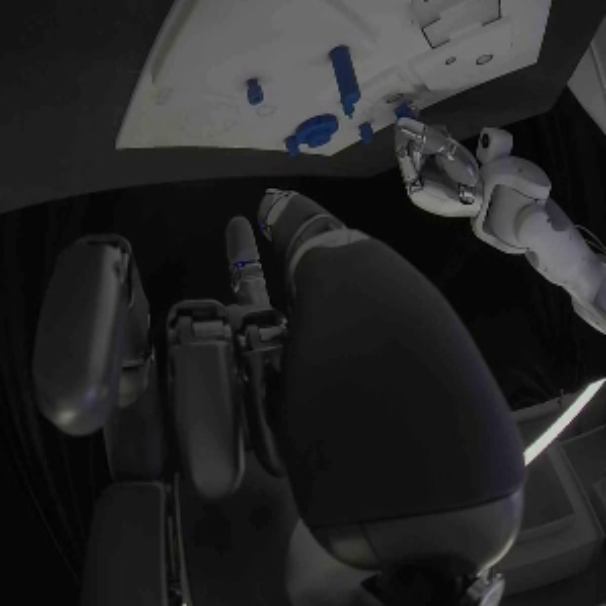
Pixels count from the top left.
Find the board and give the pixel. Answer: (343,17)
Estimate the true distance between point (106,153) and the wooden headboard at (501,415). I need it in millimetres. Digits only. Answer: No wooden headboard in this image
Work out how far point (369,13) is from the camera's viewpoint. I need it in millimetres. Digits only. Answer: 153
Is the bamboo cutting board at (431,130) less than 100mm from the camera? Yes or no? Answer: Not in frame
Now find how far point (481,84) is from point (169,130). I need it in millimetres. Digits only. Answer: 431
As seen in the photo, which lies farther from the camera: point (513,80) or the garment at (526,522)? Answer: Garment not found
